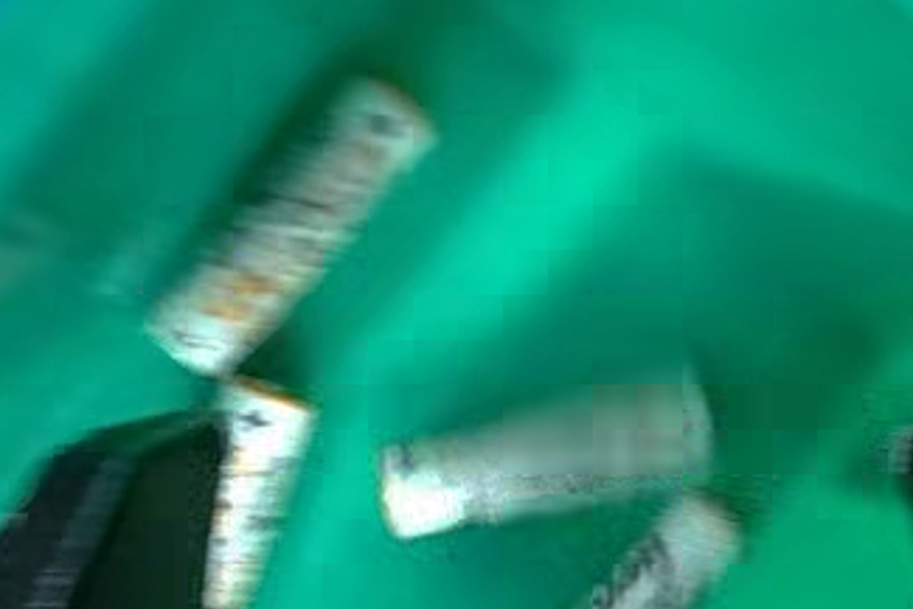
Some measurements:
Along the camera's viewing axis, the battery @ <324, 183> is 7in out.
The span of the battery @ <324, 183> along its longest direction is 2in.
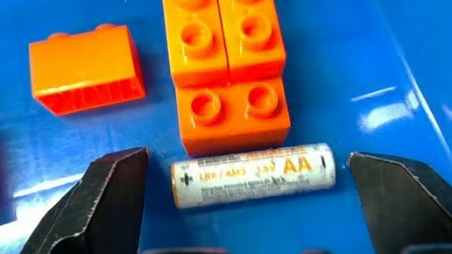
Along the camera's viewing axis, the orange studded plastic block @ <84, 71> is 4in out.
